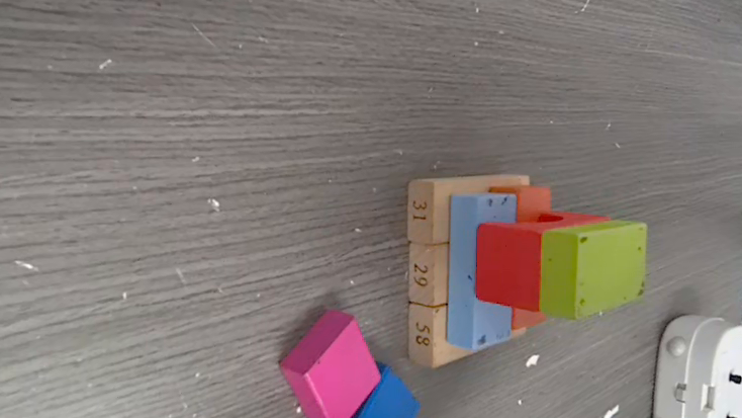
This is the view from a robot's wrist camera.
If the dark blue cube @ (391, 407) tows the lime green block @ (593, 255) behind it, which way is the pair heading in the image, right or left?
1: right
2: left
2
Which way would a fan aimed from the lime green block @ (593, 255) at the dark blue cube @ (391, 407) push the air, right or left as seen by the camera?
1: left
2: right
1
